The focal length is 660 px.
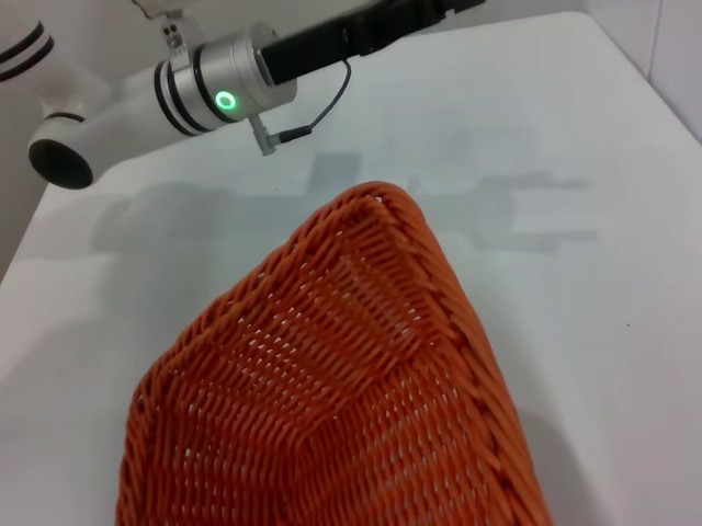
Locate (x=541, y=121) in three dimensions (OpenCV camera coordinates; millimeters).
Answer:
(166, -130, 606)

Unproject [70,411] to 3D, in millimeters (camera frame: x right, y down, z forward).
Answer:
(-187, 96, 436)

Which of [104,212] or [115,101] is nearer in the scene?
[115,101]

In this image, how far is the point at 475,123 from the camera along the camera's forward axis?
0.62 meters

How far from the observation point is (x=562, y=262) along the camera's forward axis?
0.47 metres

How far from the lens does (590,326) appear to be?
42.3cm

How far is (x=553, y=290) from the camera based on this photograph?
1.480 ft

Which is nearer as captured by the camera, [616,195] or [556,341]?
[556,341]

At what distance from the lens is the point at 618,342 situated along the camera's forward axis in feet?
1.35

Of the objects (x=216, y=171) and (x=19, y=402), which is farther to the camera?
(x=216, y=171)

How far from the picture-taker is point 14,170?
2.165 feet

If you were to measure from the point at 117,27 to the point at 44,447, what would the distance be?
17.62 inches

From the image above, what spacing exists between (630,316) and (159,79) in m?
0.32

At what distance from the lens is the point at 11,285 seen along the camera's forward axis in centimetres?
54.2

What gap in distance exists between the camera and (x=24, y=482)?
40.3 centimetres

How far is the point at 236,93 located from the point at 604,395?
27.0 cm

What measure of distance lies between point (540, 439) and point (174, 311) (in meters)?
0.27
